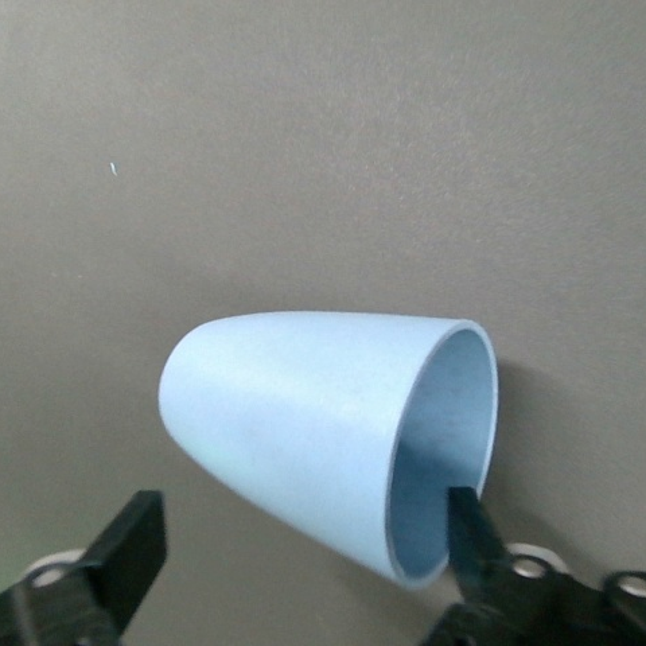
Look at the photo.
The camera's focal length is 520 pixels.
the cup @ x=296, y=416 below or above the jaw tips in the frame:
above
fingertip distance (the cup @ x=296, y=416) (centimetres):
4.4
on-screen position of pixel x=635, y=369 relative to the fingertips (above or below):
above
